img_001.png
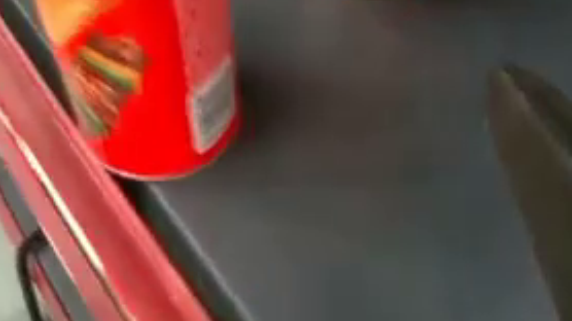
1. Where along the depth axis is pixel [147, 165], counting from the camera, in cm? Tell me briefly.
Looks like 25 centimetres.
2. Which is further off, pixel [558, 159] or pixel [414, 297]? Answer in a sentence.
Pixel [414, 297] lies farther out.
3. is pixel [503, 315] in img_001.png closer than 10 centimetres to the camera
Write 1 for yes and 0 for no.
0
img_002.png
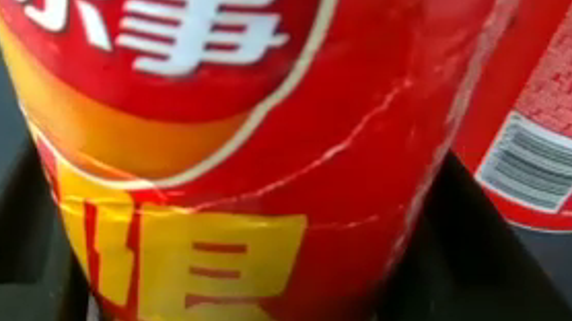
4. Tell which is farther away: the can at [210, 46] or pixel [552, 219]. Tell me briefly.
Pixel [552, 219].
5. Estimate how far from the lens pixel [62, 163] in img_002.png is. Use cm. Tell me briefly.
7 centimetres or so.
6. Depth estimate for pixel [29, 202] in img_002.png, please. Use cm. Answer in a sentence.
Pixel [29, 202] in img_002.png sits about 9 centimetres away.
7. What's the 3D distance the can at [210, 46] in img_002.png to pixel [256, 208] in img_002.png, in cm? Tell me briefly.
Somewhere around 2 centimetres.
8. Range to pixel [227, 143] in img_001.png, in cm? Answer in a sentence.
It's about 26 centimetres away.
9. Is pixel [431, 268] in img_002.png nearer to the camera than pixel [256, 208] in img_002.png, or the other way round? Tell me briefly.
Pixel [256, 208] in img_002.png, I think.
